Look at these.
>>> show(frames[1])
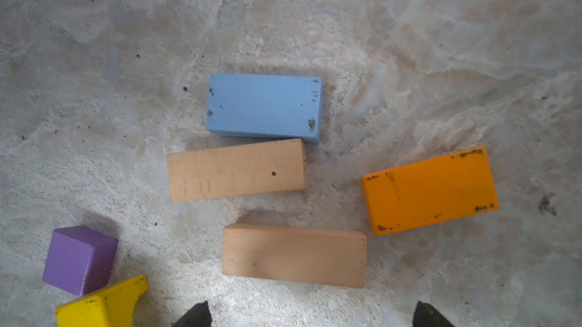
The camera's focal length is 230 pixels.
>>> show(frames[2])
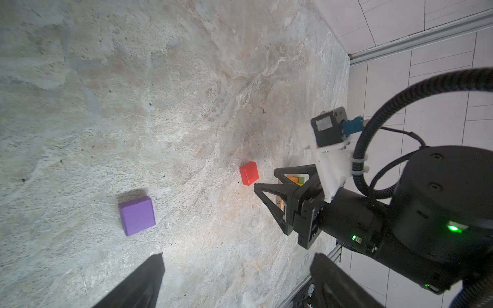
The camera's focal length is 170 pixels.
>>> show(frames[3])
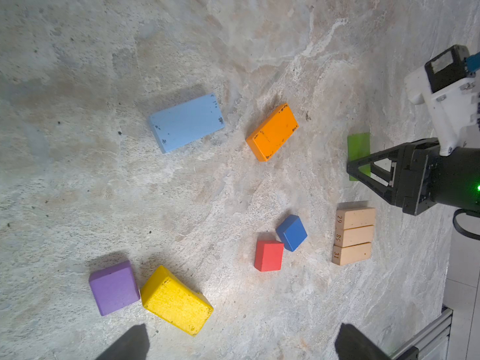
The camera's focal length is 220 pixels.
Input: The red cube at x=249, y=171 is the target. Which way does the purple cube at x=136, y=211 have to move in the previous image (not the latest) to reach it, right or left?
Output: right
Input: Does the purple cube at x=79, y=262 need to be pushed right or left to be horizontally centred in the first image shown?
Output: right
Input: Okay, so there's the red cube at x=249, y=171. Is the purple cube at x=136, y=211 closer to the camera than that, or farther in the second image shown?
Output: closer
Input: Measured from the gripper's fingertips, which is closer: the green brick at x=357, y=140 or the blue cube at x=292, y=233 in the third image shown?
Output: the blue cube
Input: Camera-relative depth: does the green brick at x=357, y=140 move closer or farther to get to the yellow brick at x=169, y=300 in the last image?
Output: closer
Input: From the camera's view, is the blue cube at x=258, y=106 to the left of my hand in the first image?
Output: yes
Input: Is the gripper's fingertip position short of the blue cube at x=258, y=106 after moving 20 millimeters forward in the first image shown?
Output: yes
